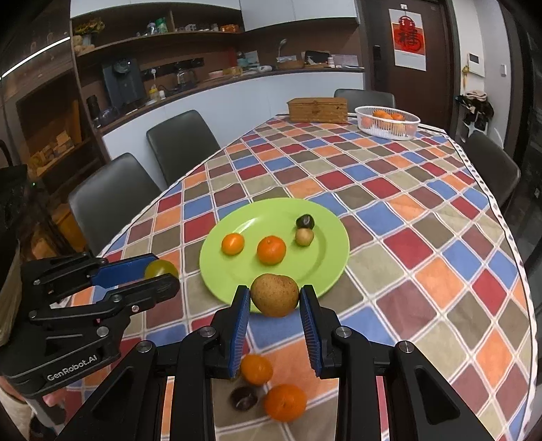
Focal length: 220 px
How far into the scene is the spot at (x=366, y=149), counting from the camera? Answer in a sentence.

Judging by eye, the spot at (x=366, y=149) is 573 mm from the camera.

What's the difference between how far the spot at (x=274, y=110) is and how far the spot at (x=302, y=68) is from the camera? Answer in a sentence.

Measured from the camera, the spot at (x=274, y=110) sits behind the spot at (x=302, y=68) by 338 mm.

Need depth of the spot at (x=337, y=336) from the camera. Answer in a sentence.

Judging by eye, the spot at (x=337, y=336) is 74 mm from the camera.

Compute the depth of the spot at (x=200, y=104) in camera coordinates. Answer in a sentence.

The camera sees the spot at (x=200, y=104) at a depth of 1160 mm.

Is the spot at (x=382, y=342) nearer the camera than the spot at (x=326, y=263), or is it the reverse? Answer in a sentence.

Looking at the spot at (x=382, y=342) and the spot at (x=326, y=263), the camera sits closer to the spot at (x=382, y=342).

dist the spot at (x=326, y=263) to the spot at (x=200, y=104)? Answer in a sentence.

The direct distance between the spot at (x=326, y=263) and the spot at (x=200, y=104) works out to 1291 mm.

